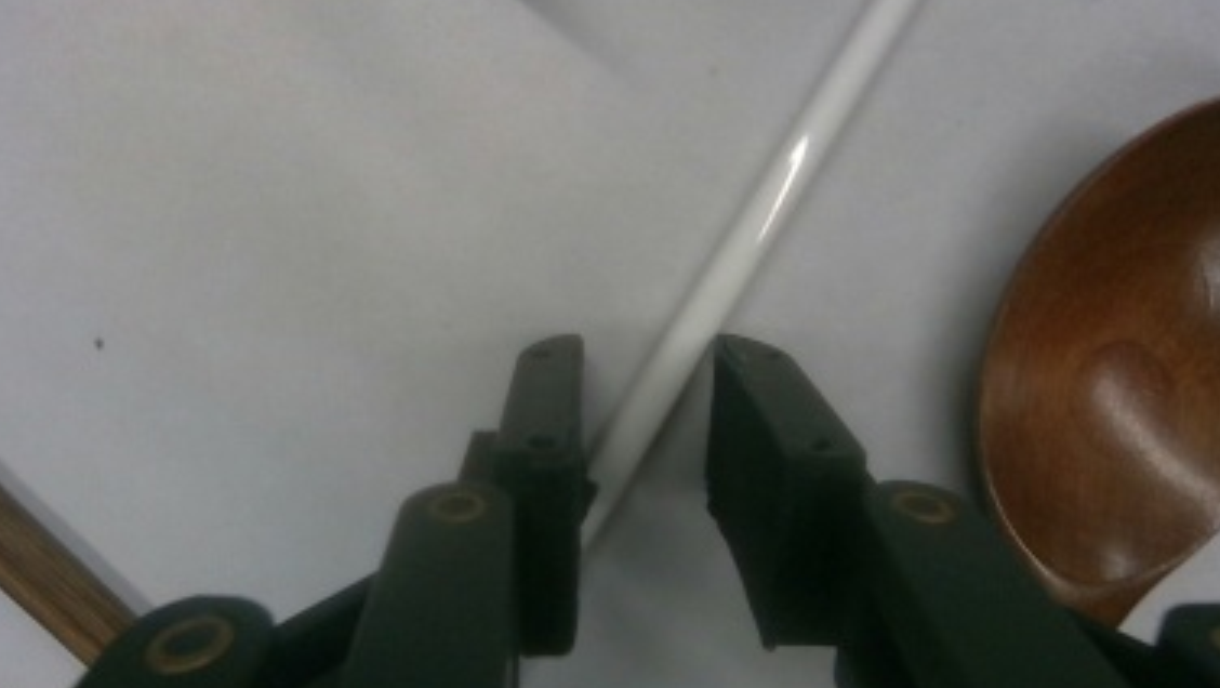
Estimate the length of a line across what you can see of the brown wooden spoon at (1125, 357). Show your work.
Physical size ≈ 6.4 cm
Opposite edges: (1125, 150), (1125, 614)
Size in pixels = 614 - 150 = 464 px
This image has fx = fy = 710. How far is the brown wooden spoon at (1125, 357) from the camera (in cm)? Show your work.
Depth = focal length · physical size / size in pixels = 710 · 6.4 / 464 = 9.8 cm
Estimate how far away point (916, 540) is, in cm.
6.3
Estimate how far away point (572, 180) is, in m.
0.11
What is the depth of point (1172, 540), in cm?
9.8
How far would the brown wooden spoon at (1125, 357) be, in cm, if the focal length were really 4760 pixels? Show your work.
Depth = focal length · physical size / size in pixels = 4760 · 6.4 / 464 = 65.7 cm
